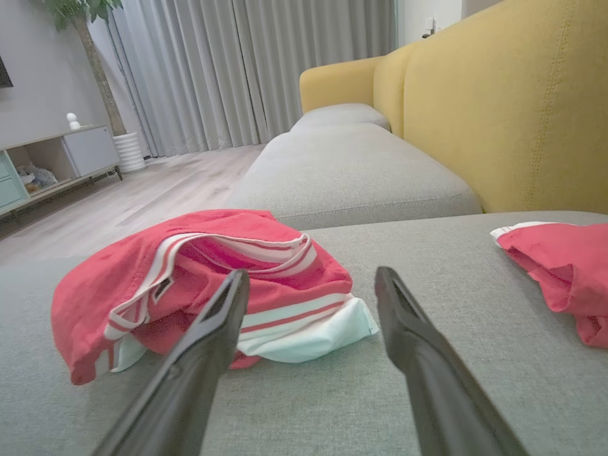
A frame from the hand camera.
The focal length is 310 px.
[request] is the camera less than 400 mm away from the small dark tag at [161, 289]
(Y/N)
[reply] Y
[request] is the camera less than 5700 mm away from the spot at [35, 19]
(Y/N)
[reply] Y
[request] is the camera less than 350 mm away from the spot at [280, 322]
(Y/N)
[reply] Y
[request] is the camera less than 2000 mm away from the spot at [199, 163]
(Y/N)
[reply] N
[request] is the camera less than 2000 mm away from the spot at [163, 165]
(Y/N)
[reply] N
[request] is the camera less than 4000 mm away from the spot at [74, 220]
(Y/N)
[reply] Y
